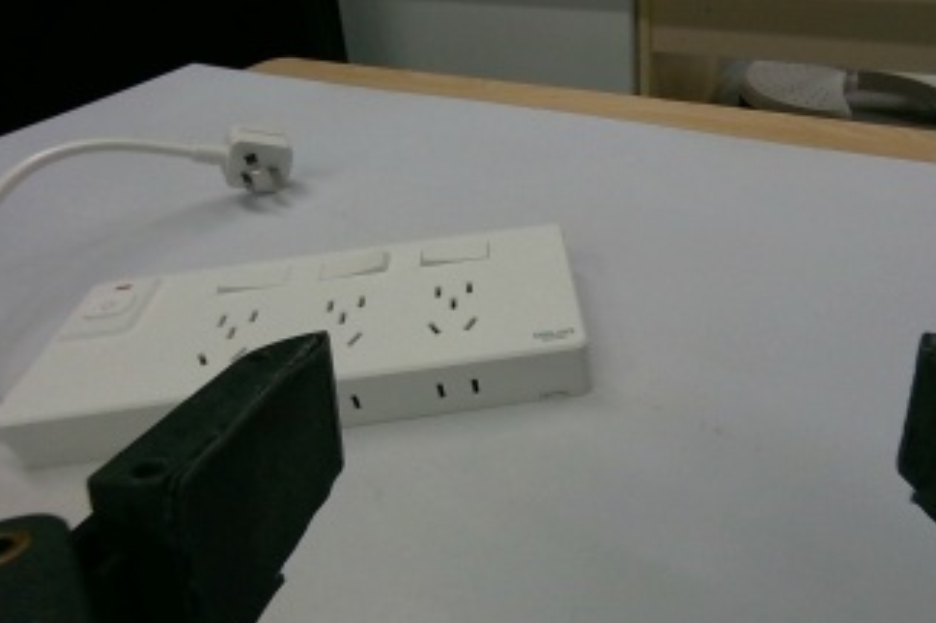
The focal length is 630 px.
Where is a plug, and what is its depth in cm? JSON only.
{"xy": [256, 163], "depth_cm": 37.1}
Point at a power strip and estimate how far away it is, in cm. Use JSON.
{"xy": [447, 320], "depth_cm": 24.0}
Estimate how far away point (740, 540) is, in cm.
18.7
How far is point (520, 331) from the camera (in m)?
0.232
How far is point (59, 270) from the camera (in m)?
0.342
